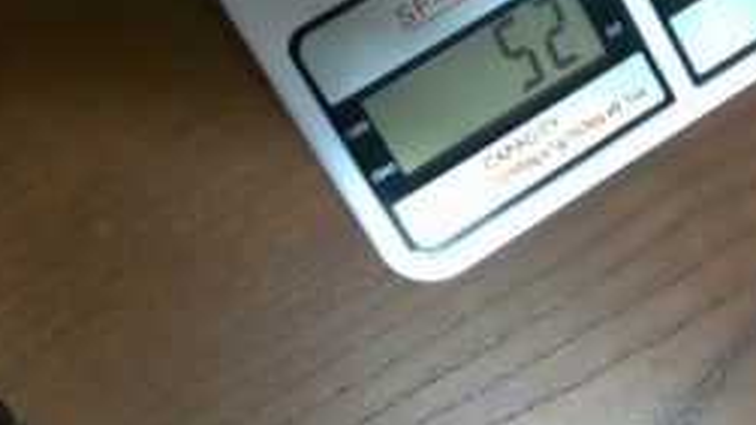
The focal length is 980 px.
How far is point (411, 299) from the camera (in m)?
0.225
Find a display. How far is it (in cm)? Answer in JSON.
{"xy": [531, 49], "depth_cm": 21.2}
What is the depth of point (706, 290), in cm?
23.9
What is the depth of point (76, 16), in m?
0.212
